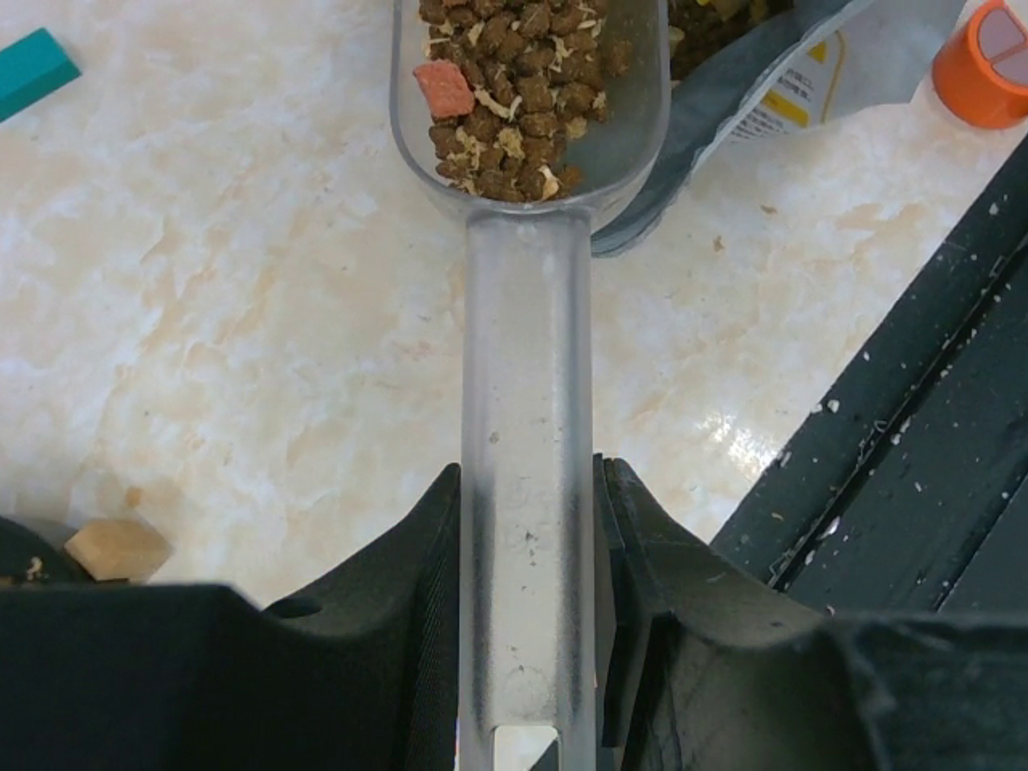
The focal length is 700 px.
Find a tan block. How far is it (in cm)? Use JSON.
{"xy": [119, 550], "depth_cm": 28.1}
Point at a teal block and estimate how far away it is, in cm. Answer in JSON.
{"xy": [29, 68], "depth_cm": 35.6}
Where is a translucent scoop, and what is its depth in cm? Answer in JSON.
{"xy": [526, 654], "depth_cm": 11.5}
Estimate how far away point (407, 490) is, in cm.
33.3
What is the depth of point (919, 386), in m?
0.36
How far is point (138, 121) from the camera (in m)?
0.37
